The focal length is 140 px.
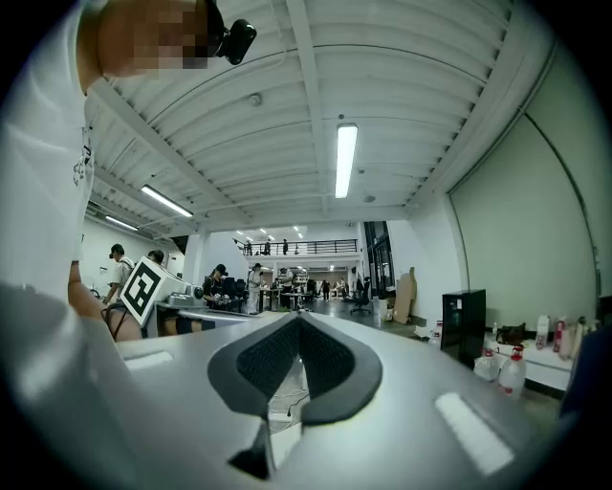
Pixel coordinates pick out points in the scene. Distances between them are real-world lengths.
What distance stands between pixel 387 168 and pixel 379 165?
18.9 centimetres

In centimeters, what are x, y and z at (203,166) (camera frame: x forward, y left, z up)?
(187.3, 157.1, 118.6)

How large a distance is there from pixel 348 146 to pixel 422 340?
355.8 cm

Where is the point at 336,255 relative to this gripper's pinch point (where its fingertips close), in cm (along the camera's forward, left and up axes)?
(549.1, -134.5, -51.3)

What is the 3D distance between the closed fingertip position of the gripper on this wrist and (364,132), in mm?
2056

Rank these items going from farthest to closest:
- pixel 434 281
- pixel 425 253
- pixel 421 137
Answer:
pixel 425 253 → pixel 434 281 → pixel 421 137

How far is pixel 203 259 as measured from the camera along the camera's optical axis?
3.711m

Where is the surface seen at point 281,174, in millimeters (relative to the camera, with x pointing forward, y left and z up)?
(2226, 338, 1082)

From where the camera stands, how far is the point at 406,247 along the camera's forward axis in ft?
10.500

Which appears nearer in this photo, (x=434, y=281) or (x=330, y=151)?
(x=330, y=151)

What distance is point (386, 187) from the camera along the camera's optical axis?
7.936ft

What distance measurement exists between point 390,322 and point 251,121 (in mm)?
4671

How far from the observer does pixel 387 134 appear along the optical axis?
4.610 ft

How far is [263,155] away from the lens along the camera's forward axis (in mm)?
1825

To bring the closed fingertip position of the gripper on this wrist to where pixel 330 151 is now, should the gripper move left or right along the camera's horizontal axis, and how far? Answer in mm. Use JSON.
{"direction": "right", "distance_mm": 389}

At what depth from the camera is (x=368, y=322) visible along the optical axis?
10.327ft

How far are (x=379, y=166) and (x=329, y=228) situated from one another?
3872 millimetres

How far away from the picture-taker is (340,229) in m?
5.730

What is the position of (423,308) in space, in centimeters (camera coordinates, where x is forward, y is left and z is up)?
(236.3, -256.5, -144.3)

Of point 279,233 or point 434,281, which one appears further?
point 279,233

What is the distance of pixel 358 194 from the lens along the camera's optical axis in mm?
2731

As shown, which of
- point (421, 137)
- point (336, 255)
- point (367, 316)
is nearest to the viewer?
point (421, 137)

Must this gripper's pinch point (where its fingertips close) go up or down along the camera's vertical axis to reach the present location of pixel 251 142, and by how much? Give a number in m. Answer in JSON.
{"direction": "up", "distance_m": 1.320}

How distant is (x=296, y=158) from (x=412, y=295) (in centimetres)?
366.3

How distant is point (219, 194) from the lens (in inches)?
99.96

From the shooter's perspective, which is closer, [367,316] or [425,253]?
[425,253]

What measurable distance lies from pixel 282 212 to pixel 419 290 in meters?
3.685
